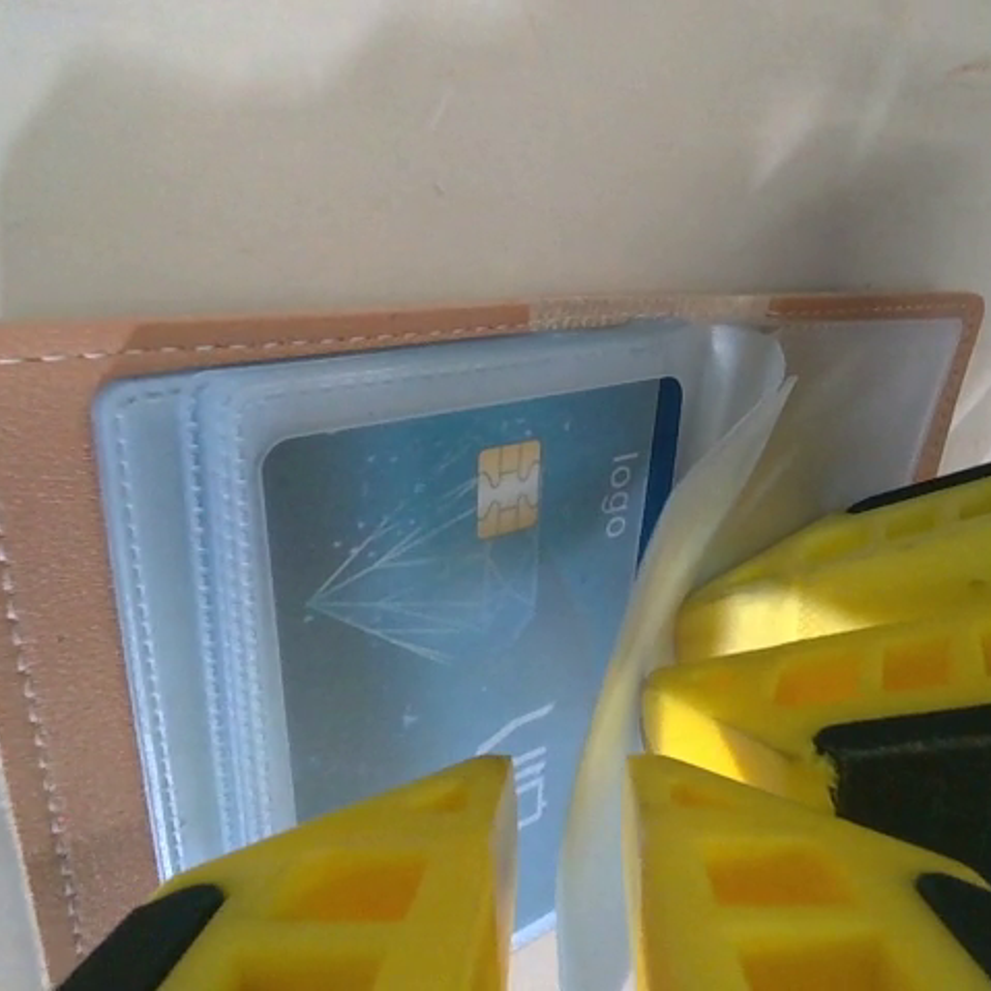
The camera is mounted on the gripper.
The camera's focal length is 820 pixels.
**Looking down the gripper's axis, how far ahead of the tips is the blue credit card located at x=433, y=621? A rough figure will do. Say it as you would aloud.**
one centimetre

**Is the loose sleeve leaf located at x=689, y=518 on the gripper's line, within 4.7 centimetres? True or false?**
true

**From the wrist camera, does the blue credit card located at x=433, y=621 show up left or right of the gripper?**
left

**Moving forward 2 centimetres along where it's aimed, does the hand stay short of the loose sleeve leaf located at x=689, y=518? True or false?**
true

